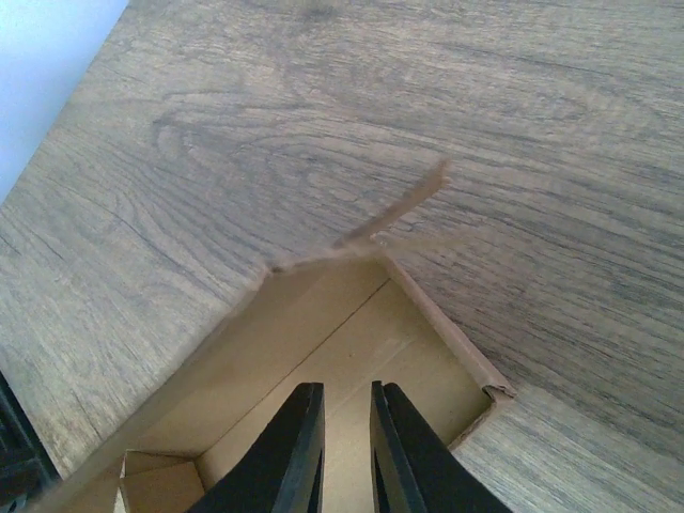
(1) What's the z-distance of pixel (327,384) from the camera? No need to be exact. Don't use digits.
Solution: two hundred thirty-seven millimetres
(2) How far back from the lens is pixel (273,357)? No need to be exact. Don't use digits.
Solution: two hundred fifty-one millimetres
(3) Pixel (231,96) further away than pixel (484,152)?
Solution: yes
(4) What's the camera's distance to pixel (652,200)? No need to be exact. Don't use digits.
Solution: one hundred ninety-two millimetres
